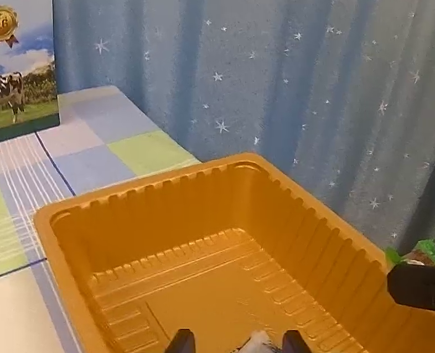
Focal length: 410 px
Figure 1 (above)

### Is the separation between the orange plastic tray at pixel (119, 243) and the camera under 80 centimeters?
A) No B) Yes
B)

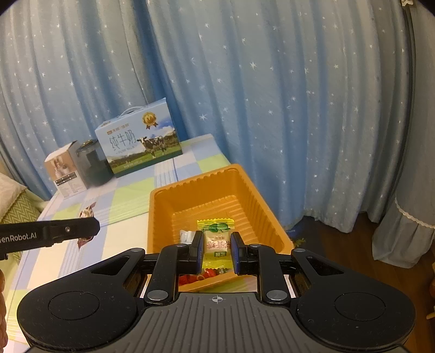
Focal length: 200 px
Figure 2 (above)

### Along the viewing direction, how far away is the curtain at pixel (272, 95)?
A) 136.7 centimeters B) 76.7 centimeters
B)

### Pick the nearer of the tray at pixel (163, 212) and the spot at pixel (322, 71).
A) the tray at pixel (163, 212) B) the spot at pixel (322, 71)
A)

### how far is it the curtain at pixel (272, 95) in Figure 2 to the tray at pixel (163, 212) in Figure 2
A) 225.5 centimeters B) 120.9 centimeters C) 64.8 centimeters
C)

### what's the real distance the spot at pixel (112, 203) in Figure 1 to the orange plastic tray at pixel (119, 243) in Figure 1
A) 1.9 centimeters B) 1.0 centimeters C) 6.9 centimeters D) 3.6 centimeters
D)

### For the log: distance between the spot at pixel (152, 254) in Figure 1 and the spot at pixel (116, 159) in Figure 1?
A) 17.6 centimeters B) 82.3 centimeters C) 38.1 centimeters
A)

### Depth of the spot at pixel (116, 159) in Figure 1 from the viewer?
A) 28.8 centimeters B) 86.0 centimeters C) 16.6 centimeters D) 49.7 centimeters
D)

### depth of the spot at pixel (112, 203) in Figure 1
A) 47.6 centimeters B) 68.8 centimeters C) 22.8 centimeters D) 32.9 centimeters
D)

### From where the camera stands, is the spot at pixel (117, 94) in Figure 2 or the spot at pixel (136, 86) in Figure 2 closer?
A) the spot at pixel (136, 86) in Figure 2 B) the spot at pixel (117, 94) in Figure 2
A)

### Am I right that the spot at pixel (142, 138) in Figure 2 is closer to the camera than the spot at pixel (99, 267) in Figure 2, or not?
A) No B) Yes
A)

